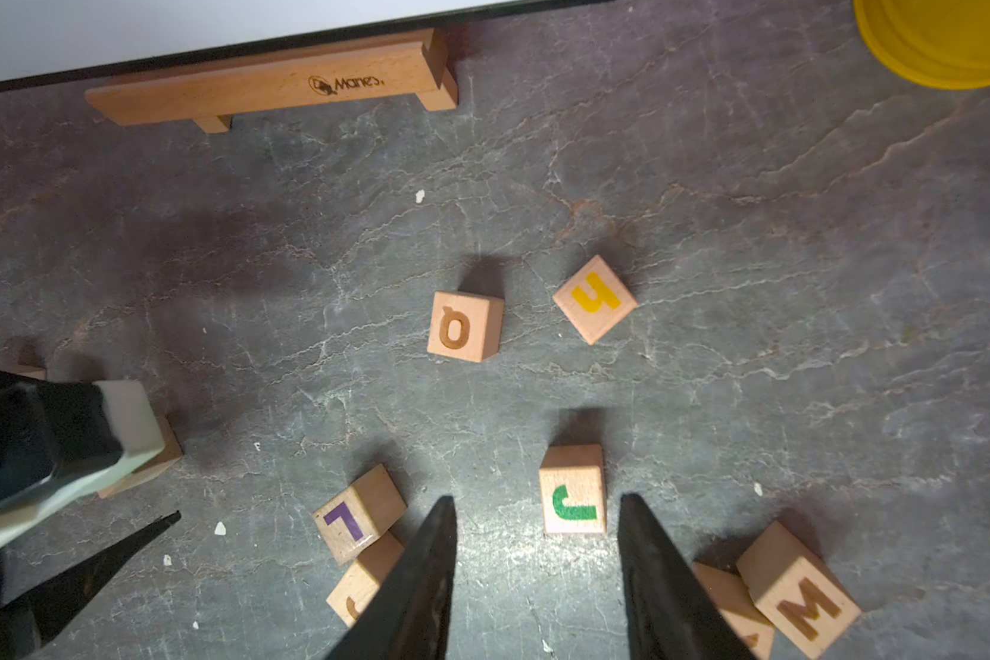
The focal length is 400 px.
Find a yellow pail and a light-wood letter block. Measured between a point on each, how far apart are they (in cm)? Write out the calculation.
Yellow pail: at (967, 13), depth ≈ 15.3 cm
Light-wood letter block: at (800, 596), depth ≈ 17.1 cm
Difference in the image plane ≈ 22.6 cm
Depth difference = 17.1 − 15.3 = 1.8 cm
Total distance = √(difference in the image plane² + depth difference²) = √(22.6² + 1.8²) = 22.7 cm
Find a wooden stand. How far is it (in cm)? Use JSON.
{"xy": [383, 66], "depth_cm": 17.9}
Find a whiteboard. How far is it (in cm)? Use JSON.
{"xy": [66, 6], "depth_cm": 18.8}
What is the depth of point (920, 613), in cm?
18.8
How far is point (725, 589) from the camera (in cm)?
18.8
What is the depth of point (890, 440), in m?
0.191
